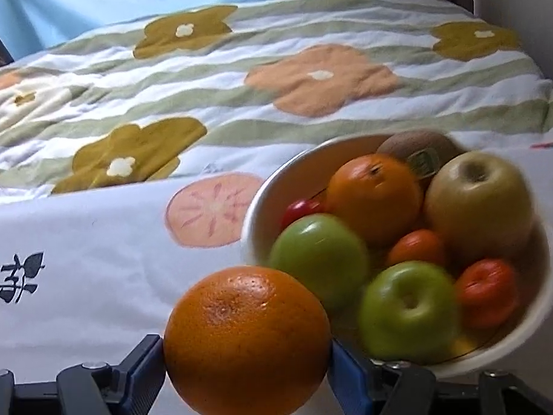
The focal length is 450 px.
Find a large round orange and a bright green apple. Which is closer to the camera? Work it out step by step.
Large round orange: at (248, 336), depth ≈ 11.6 cm
Bright green apple: at (409, 305), depth ≈ 20.2 cm
Compare the depths: 11.6 < 20.2
Closer to the camera: large round orange
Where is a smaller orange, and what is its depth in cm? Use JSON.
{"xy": [419, 245], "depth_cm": 23.9}
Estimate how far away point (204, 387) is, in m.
0.117
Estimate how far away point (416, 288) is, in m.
0.204
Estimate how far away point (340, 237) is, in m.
0.233
